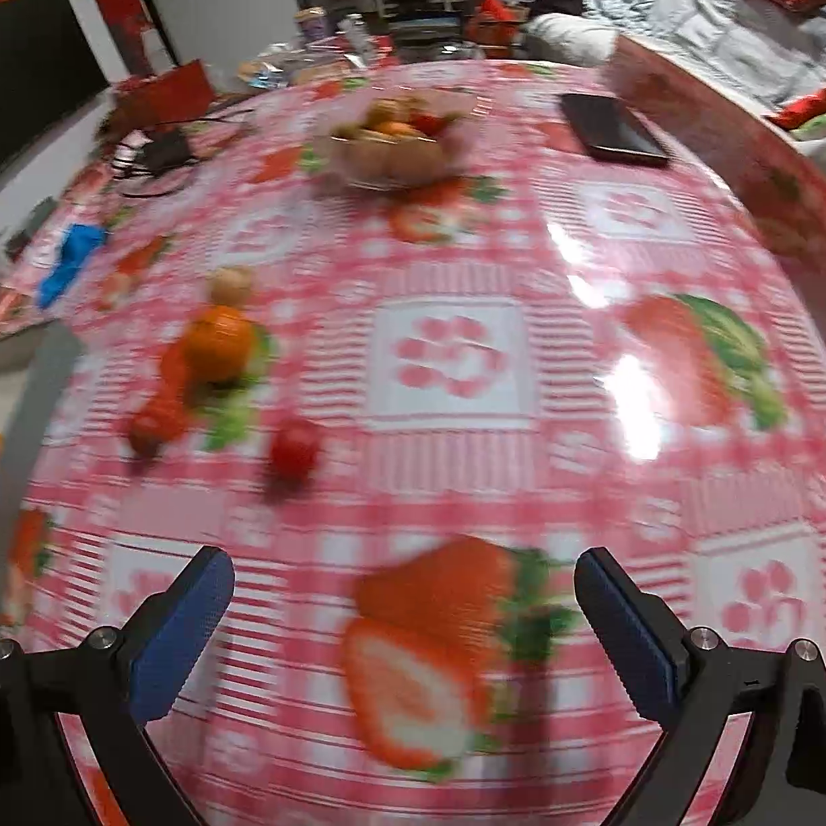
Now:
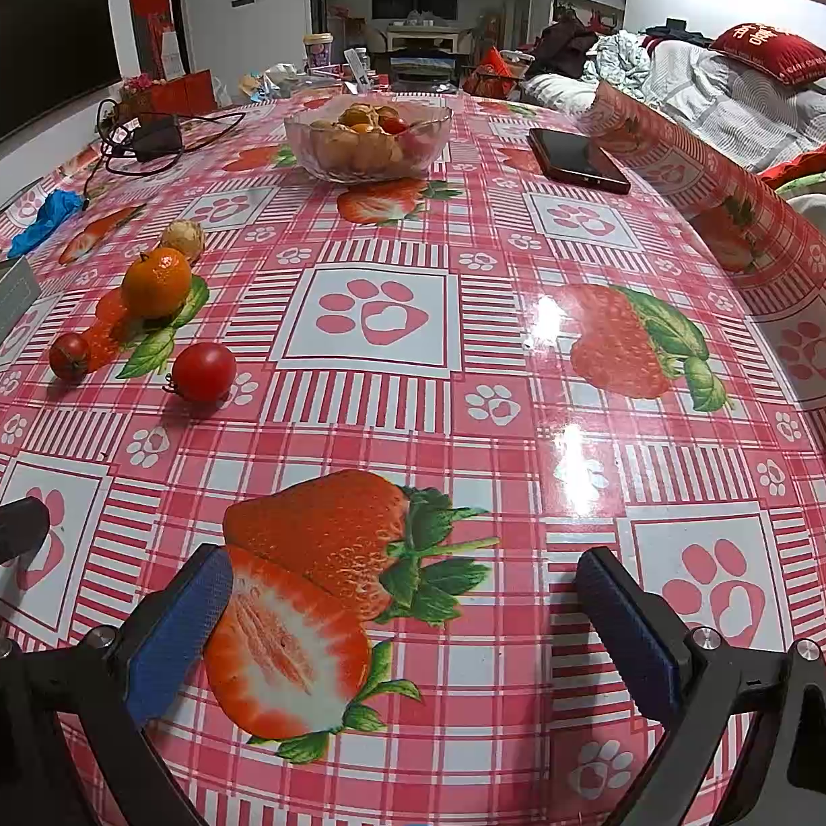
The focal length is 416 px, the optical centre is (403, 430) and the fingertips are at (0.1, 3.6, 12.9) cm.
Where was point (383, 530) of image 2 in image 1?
[493, 589]
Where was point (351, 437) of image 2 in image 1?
[454, 502]
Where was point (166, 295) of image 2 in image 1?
[233, 359]
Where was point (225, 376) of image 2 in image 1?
[322, 455]
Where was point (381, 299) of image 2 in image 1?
[453, 340]
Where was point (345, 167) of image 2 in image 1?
[382, 176]
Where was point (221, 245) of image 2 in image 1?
[271, 282]
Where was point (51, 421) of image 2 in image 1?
[140, 499]
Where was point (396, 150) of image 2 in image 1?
[436, 153]
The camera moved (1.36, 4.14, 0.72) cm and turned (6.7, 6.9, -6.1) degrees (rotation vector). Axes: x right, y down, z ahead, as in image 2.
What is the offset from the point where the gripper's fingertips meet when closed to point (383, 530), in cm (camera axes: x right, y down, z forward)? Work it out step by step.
Match in image 1: (493, 589)
Lens distortion: too large to triangulate
Depth: about 11.9 cm
Right of the camera = (x - centre x) * depth / focal length = (383 - 403) * 11.9 / 416 = -0.6 cm
Down from the camera = (y - centre y) * depth / focal length = (530 - 430) * 11.9 / 416 = 2.9 cm
From the fingertips = (right, down, depth) - fingertips = (-0.6, 2.9, 11.9) - (0.1, 3.6, 12.9) = (-0.7, -0.7, -1.0) cm
Between the fingers? yes
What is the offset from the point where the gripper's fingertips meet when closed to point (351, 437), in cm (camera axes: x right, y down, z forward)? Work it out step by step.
Match in image 1: (454, 502)
Lens distortion: small
Corrected for the turn = (454, 502) rotated by (-6.7, -6.9, 6.1) degrees = (394, 555)
Disparity in y = 555 - 437 = 118 px
Pixels from centre = 555 - 430 = 125 px
Depth = (focal length * move down - pixels from centre * move ahead) / disparity = (416 * 4.14 - 125 * 0.72) / 118 = (1722.24 - 90) / 118 = 1632.24 / 118 = 13.8 cm
Right of the camera = (x - centre x) * depth / focal length = (351 - 403) * 13.8 / 416 = -1.7 cm
Down from the camera = (y - centre y) * depth / focal length = (437 - 430) * 13.8 / 416 = 0.2 cm
From the fingertips = (right, down, depth) - fingertips = (-1.7, 0.2, 13.8) - (0.1, 3.6, 12.9) = (-1.8, -3.4, 0.9) cm
Between the fingers? no
